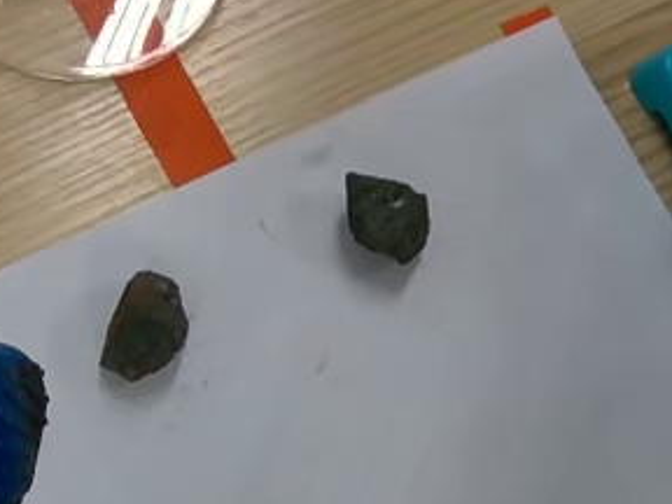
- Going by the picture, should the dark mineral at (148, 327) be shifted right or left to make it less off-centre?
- Right.
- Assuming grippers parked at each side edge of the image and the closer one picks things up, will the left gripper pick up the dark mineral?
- Yes.
